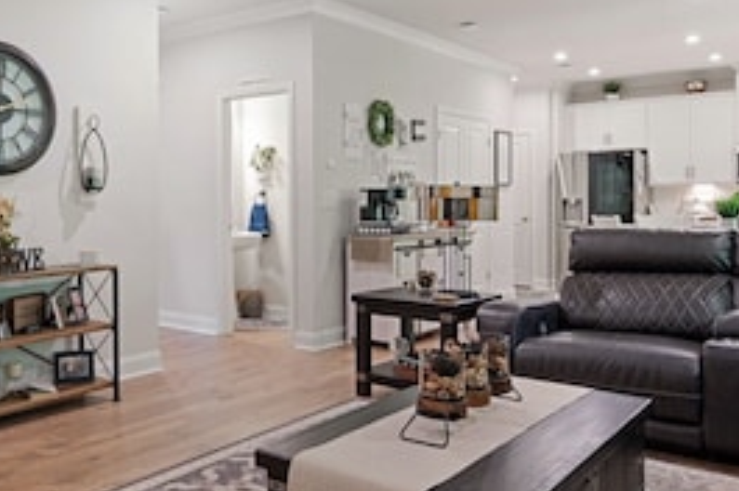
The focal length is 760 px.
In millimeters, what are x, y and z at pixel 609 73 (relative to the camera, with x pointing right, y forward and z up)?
(2858, 10151, 2170)

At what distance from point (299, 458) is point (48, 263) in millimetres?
2794

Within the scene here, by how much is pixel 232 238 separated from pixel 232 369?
2.09 meters

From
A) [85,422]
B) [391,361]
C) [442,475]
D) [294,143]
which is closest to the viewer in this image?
[442,475]

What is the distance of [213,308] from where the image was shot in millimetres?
6591

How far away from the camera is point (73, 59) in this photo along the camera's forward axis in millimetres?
4370

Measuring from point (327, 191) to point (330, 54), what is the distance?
1127mm

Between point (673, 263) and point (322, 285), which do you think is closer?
point (673, 263)

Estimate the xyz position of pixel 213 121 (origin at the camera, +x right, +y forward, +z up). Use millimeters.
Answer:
(-1402, 6481, 1099)

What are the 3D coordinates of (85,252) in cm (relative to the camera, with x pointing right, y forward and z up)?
(-177, 444, -5)

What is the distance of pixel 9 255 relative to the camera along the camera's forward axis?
12.6 feet

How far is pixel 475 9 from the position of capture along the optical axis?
668cm

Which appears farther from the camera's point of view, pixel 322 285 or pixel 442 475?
pixel 322 285

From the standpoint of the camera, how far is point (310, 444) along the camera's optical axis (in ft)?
7.40

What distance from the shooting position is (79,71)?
4410 mm

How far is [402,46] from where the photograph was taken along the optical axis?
7.30 meters

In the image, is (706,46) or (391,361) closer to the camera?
(391,361)

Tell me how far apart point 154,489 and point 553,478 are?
1.67 m

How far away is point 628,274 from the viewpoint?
4.61 m

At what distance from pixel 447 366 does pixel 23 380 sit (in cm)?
269

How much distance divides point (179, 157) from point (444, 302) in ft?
11.0

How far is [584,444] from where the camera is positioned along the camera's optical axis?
7.94 ft

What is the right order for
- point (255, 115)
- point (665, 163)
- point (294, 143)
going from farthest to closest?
point (665, 163) > point (255, 115) > point (294, 143)
